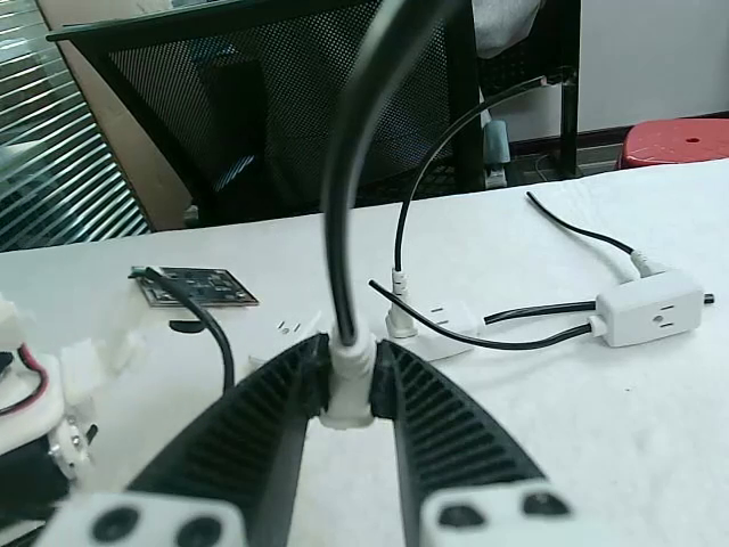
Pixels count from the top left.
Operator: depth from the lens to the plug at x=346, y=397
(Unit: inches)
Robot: 4.9 inches.
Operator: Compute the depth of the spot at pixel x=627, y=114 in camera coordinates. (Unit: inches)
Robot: 60.8 inches.
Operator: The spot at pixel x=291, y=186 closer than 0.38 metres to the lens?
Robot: Nope.
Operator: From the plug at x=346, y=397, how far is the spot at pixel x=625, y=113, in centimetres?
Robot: 169.1 centimetres.
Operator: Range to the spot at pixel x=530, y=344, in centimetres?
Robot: 28.5 centimetres.
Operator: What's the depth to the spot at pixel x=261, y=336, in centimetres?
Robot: 34.9 centimetres.
